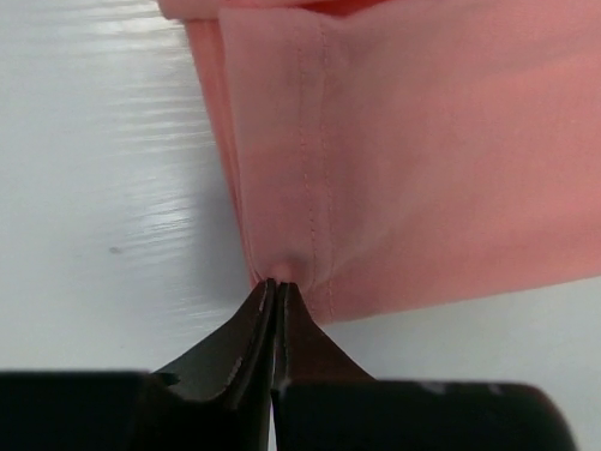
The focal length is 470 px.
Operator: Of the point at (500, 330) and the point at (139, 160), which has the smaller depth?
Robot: The point at (139, 160)
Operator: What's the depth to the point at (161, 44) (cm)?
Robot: 13.4 cm
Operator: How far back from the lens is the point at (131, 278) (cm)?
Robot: 16.1 cm
